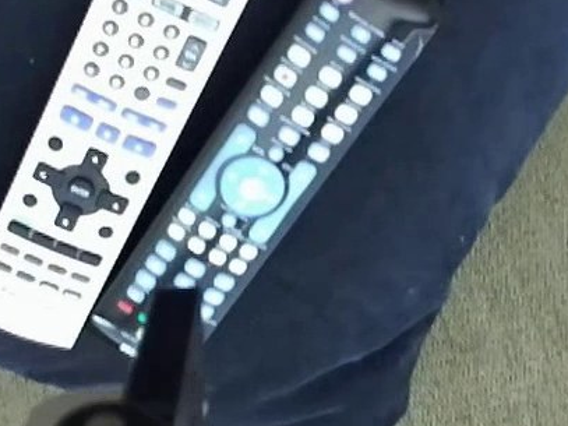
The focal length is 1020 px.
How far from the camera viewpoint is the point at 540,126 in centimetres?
48.6

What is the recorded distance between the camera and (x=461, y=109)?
43.9 cm

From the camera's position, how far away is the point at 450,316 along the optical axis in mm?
601

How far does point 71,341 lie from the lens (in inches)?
17.36

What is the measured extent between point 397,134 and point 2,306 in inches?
7.14

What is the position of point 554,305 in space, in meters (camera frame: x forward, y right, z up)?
(0.610, 0.161, -0.055)

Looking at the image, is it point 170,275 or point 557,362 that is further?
point 557,362

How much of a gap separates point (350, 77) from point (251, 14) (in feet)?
0.153

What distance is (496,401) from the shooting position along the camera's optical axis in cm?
58.6

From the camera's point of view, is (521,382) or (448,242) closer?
(448,242)

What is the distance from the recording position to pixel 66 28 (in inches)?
15.24

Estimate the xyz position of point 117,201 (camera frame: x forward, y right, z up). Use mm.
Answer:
(411, -67, 5)

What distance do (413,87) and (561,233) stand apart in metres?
0.245

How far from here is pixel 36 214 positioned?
16.27 inches

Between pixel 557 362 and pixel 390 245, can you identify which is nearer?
pixel 390 245

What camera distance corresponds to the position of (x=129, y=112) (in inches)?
15.50

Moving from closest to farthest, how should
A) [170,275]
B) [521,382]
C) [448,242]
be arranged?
[170,275] < [448,242] < [521,382]

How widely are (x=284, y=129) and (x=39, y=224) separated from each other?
0.352 feet

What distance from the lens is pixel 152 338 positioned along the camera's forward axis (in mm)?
139

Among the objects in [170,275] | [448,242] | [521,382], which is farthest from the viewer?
[521,382]

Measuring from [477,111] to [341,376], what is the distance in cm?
14.8

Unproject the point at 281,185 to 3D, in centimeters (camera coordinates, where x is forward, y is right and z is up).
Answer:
(40.5, -0.1, 1.1)

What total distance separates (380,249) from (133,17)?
0.156 metres
